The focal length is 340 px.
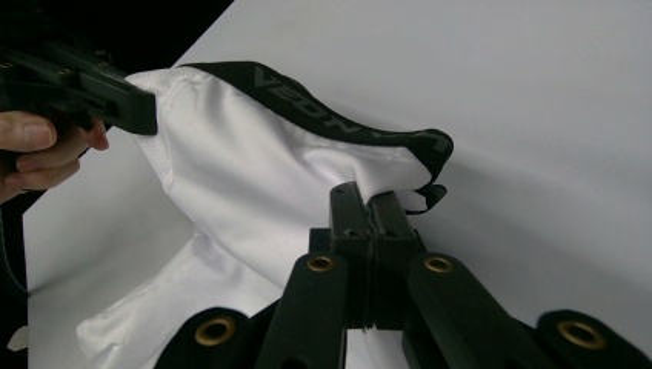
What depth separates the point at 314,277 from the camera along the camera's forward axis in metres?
0.067

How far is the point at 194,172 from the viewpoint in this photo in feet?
0.529

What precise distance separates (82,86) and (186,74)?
0.056 m

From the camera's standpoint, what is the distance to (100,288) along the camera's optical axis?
1.024ft

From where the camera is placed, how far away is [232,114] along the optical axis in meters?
0.151

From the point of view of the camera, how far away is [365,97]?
27.5 centimetres

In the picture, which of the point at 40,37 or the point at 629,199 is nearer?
the point at 629,199

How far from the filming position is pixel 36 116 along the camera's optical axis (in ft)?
0.594

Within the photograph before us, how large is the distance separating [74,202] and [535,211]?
53.1 centimetres

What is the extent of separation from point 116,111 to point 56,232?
0.368 m

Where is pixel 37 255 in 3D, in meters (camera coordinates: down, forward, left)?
(0.090, 0.417, 0.362)

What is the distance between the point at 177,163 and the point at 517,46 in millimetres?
231

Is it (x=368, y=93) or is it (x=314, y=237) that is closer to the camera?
(x=314, y=237)

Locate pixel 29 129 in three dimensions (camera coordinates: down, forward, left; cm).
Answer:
(-2.9, 17.9, 15.9)

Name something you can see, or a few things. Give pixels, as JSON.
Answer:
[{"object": "lettered black band", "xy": [339, 116]}]

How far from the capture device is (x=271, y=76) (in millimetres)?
174

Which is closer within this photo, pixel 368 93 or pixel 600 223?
pixel 600 223

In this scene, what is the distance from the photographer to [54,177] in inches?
9.20
